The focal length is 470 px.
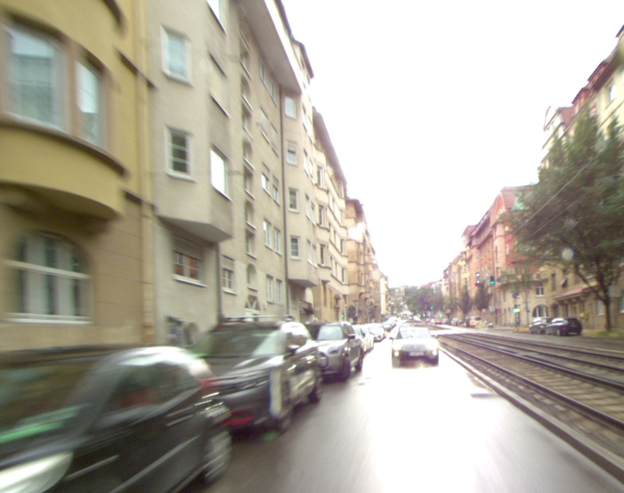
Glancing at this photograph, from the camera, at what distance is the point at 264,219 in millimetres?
24103

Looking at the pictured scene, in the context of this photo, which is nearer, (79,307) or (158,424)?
(158,424)

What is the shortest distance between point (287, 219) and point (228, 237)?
471 inches

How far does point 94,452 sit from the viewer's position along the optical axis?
122 inches

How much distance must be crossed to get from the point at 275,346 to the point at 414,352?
8750 mm

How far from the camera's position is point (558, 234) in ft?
82.4

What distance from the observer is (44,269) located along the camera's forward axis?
10.7 metres

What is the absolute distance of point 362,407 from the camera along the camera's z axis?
29.3 feet

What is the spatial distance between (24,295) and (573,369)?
502 inches

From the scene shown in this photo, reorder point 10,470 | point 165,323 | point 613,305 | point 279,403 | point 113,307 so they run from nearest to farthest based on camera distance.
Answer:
point 10,470
point 279,403
point 113,307
point 165,323
point 613,305

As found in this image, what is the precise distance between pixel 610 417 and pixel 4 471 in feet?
24.8

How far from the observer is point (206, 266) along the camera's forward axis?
55.4 feet

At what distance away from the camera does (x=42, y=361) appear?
956cm

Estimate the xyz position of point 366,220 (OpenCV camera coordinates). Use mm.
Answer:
(9744, -4135, 79896)

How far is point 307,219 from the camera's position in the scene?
94.5ft

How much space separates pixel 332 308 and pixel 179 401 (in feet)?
123

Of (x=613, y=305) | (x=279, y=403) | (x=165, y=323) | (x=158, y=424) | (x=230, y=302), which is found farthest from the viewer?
(x=613, y=305)

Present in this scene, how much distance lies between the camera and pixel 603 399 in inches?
312

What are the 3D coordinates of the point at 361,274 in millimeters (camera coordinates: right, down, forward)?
(7954, 4254, 71909)

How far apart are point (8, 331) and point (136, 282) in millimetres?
3784

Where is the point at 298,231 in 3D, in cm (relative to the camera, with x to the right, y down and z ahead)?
(-44, -71, 2822)

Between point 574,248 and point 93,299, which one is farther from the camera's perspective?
point 574,248
